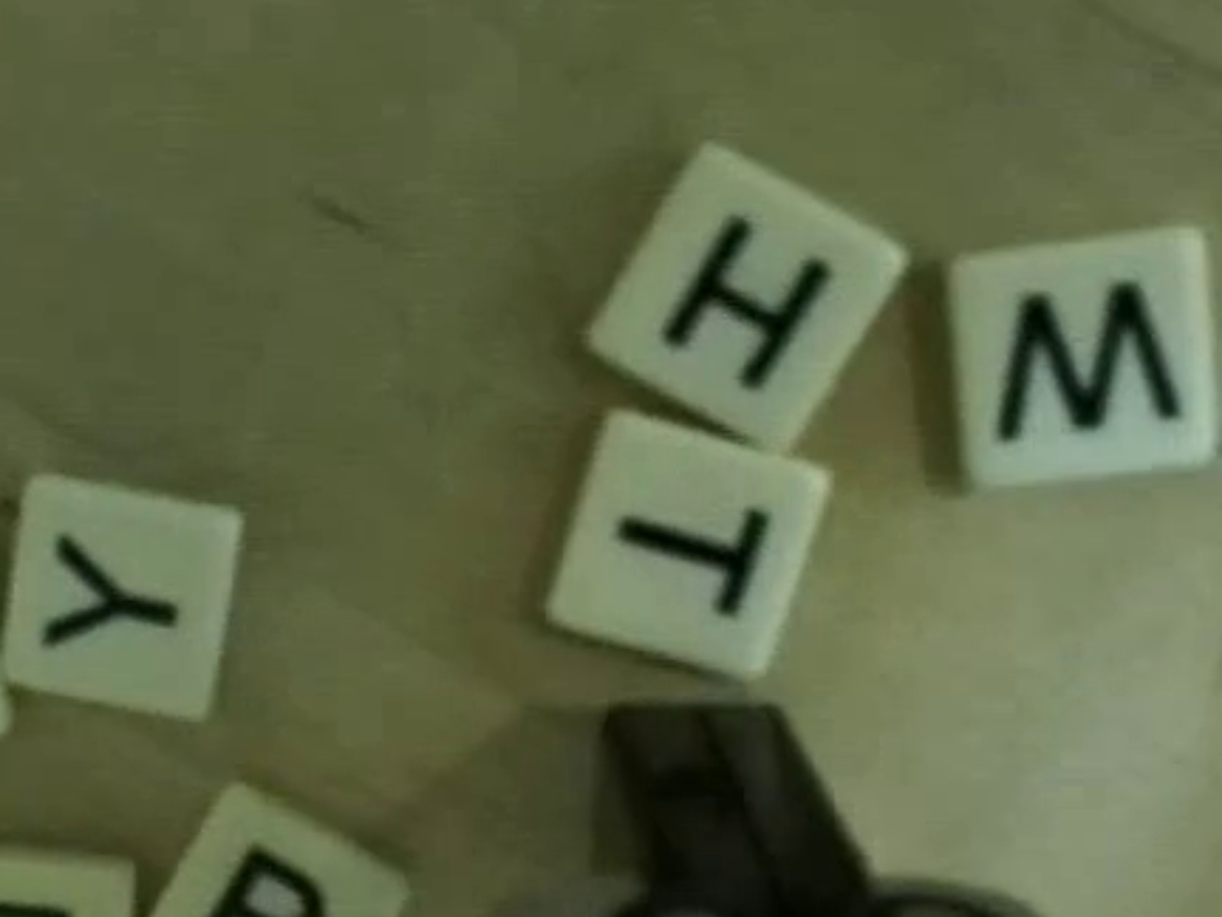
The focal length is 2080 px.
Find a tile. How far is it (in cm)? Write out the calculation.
Location: (751, 292)
Edge pixels: (685, 406), (809, 193)
Size in pixels = sqrt((809 - 685)^2 + (406 - 193)^2) = 246 px
Actual size: about 1.9 cm
Distance = focal length * actual size / size in pixels = 2080 * 1.9 / 246 = 16.1 cm
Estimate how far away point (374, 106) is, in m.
0.17
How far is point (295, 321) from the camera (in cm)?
17.4
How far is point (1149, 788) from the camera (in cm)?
17.2
